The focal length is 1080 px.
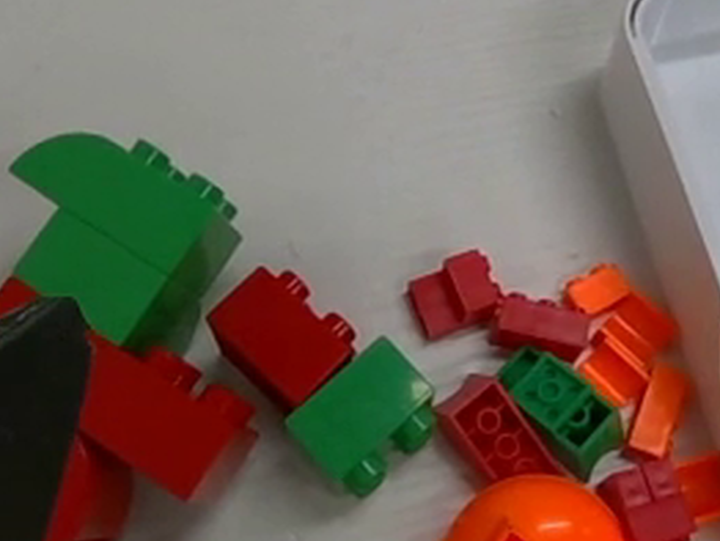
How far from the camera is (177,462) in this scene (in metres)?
0.24

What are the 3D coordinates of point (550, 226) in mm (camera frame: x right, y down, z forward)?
(54, -13, 302)

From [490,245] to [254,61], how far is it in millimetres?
90

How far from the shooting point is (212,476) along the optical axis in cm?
24.7

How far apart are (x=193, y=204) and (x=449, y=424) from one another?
0.08 meters

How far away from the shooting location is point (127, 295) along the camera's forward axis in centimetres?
24.5

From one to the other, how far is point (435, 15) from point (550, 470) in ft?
0.47

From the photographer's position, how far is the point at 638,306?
288 millimetres

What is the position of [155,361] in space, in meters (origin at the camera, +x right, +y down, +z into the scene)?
(-0.045, 0.020, 0.247)

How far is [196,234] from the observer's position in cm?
24.7

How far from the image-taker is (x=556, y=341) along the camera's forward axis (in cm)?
27.7

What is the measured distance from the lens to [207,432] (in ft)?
0.78

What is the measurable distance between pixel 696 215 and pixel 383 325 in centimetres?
8.8

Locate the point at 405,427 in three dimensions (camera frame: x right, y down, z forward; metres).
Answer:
(0.011, 0.037, 0.259)

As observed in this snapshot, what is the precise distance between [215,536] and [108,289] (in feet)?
0.23

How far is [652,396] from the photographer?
10.94 inches

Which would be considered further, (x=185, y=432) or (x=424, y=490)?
(x=424, y=490)

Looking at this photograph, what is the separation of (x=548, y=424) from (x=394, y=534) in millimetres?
48

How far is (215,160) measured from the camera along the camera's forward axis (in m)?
0.31
